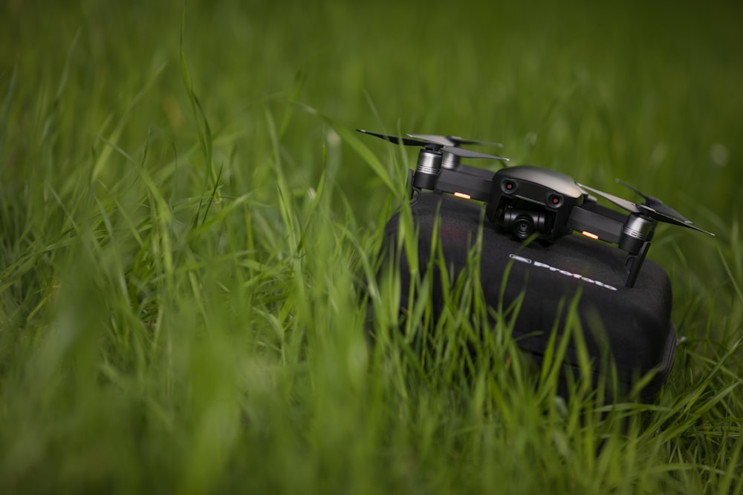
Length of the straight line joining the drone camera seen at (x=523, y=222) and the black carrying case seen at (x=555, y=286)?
Around 6.0 centimetres.

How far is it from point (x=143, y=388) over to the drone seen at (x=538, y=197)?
Around 31.7 centimetres.

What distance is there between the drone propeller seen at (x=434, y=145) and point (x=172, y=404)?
Around 28.9 centimetres.

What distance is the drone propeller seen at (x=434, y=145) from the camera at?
Around 78.6 centimetres.

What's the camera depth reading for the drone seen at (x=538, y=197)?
Around 73.9 centimetres.

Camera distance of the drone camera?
Around 74.5 centimetres.

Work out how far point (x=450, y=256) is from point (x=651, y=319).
Around 15.0 centimetres.

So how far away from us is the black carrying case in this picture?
Around 71.3 centimetres.

